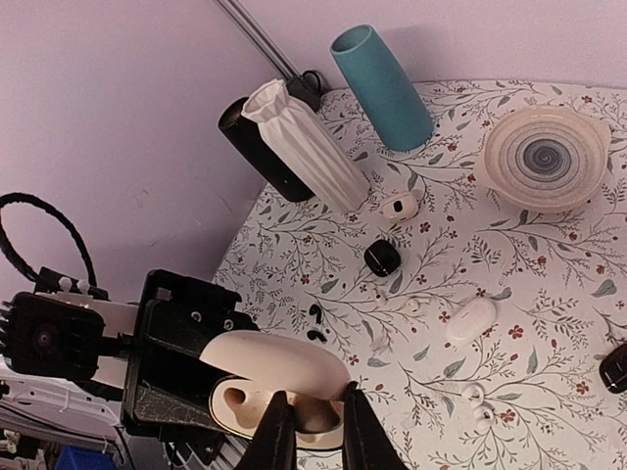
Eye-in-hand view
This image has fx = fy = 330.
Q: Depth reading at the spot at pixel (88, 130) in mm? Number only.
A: 502
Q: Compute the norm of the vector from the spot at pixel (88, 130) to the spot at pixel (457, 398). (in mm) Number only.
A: 714
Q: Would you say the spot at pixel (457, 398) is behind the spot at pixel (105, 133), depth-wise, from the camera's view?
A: No.
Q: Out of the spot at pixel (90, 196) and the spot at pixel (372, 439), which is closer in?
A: spot at pixel (372, 439)
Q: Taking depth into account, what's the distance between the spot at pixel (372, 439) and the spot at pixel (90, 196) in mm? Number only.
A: 648
